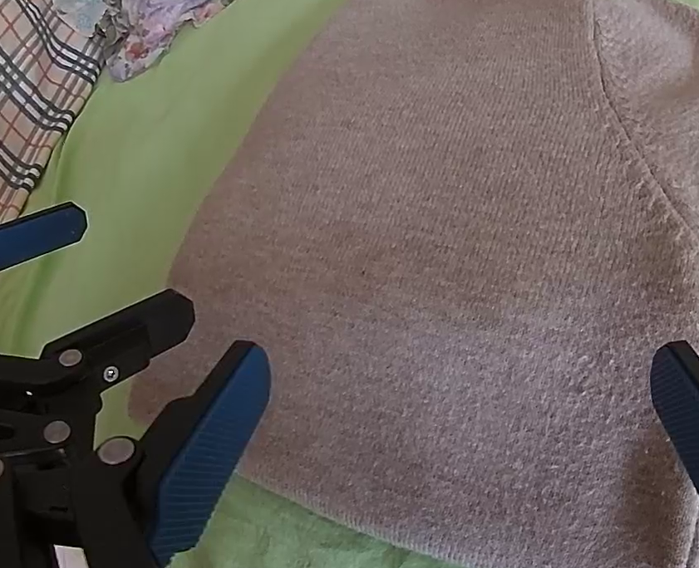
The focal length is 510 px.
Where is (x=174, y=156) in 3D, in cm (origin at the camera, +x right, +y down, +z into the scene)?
(-13.8, -9.3, 37.4)

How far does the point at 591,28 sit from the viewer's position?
18.6 cm

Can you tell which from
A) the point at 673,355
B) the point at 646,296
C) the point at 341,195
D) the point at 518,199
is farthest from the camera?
the point at 341,195

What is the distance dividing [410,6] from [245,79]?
0.533 feet

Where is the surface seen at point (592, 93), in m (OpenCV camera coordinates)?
(0.094, -0.074, 0.174)

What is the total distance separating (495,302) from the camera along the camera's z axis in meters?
0.158

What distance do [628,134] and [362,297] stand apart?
112 millimetres

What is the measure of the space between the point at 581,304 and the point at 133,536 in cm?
13.5

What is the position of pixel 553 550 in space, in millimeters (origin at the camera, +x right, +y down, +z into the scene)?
(55, 82, 128)

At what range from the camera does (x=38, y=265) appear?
38.0cm

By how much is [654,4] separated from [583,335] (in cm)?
18.2

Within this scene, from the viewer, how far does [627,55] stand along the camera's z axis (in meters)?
0.178

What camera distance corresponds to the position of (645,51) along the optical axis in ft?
0.580

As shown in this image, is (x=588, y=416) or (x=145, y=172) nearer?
(x=588, y=416)

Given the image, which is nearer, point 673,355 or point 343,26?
point 673,355

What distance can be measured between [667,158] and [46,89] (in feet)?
1.982

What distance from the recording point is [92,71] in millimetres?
525

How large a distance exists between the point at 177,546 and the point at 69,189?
1.442 feet

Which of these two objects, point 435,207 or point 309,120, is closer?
point 435,207

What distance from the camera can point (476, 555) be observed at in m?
0.138

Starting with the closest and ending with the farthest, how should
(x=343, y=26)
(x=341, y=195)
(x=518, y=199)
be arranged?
(x=518, y=199) → (x=341, y=195) → (x=343, y=26)

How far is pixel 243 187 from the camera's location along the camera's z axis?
21.8cm

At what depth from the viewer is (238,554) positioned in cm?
20.1
